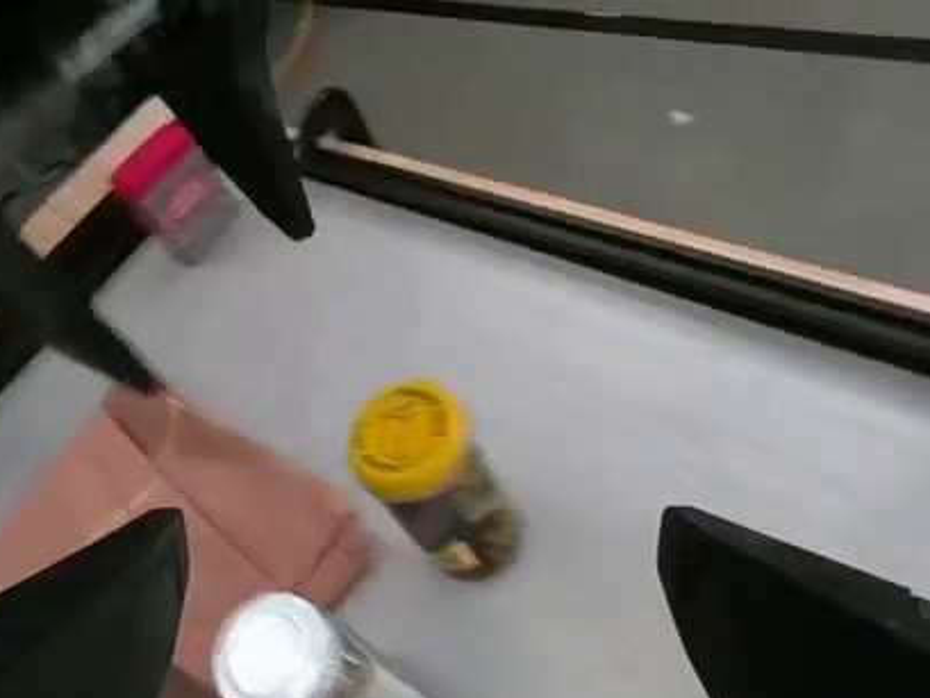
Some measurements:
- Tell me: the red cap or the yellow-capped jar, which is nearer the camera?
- the yellow-capped jar
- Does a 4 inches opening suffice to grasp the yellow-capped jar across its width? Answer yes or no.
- yes
